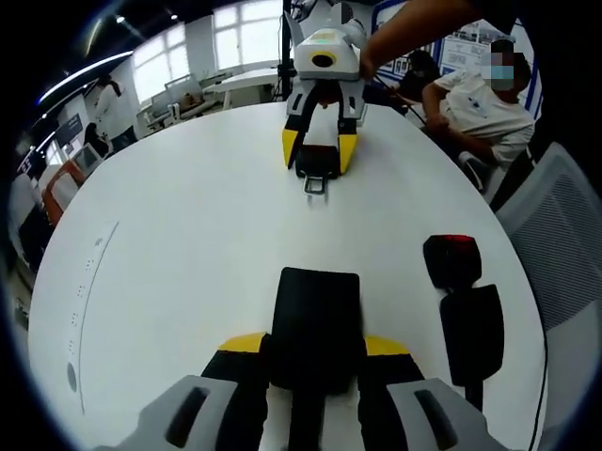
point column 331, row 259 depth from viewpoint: 16.1 centimeters
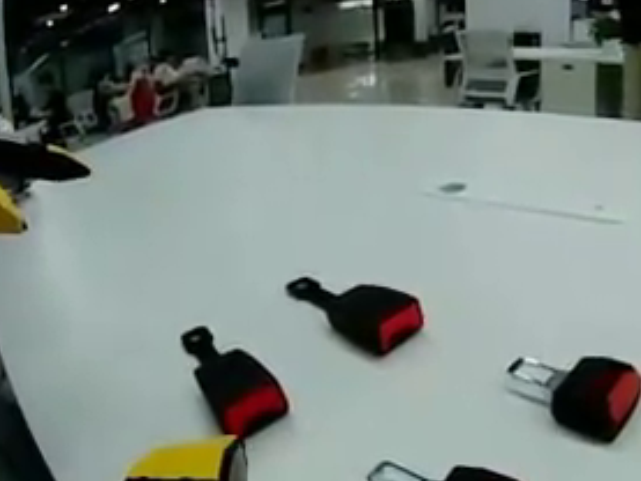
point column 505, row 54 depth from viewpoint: 279.2 centimeters
